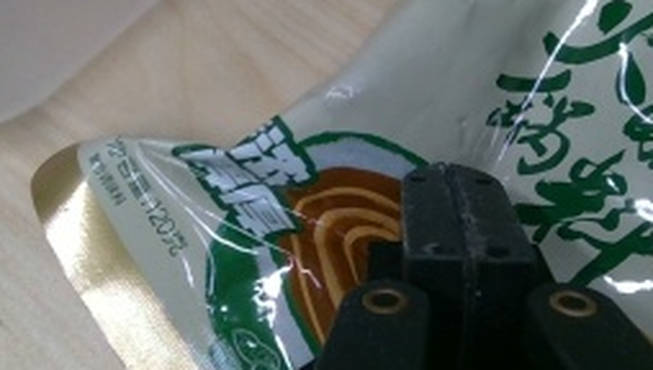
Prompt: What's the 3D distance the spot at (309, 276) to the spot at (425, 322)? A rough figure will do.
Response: My estimate is 22 millimetres.

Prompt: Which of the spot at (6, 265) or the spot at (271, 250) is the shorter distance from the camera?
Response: That's the spot at (271, 250).

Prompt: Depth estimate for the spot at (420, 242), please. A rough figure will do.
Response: Roughly 77 millimetres from the viewpoint.

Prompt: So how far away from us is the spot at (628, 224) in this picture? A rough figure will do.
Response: Estimated at 88 millimetres.

